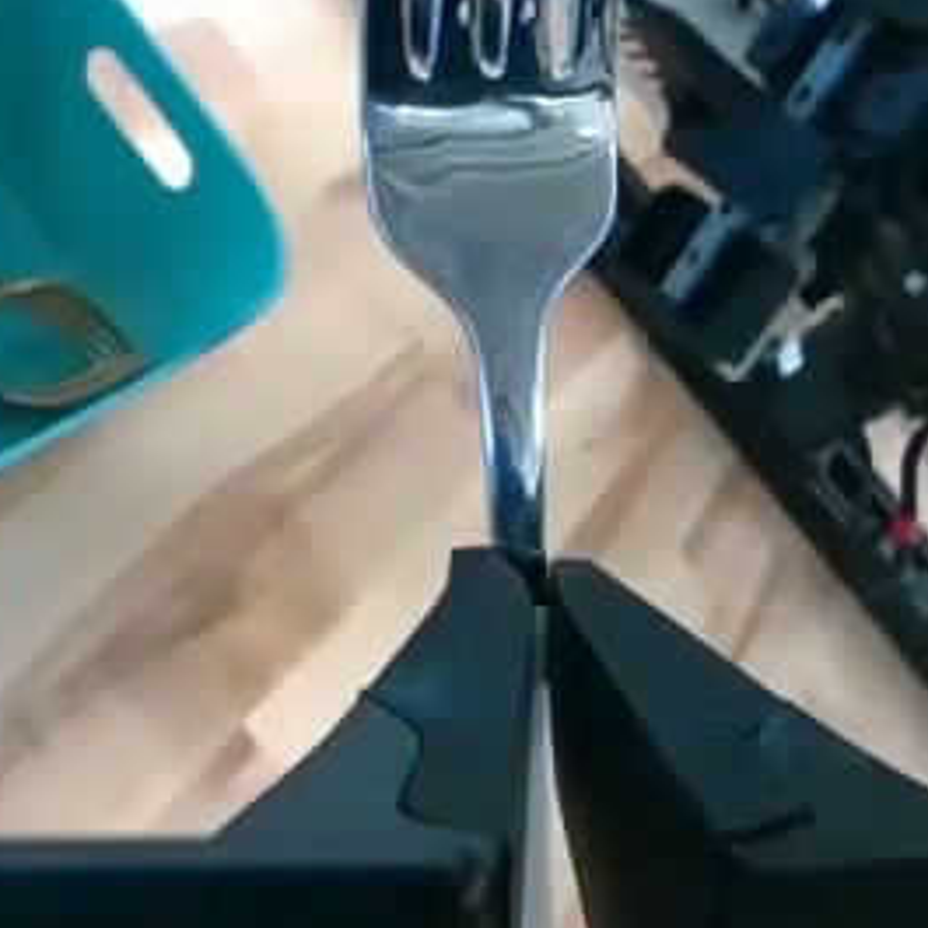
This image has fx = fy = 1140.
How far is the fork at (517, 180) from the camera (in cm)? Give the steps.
Physical span ≈ 2.3 cm
Opposite edges: (368, 176), (613, 184)
Span in the image = √((613 - 368)² + (184 - 176)²) = 245 px
Depth = focal length · physical span / span in the image = 1140 · 2.3 / 245 = 10.7 cm
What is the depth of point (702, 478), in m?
0.545
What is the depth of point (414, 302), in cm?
47.2
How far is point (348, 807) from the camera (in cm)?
6.1
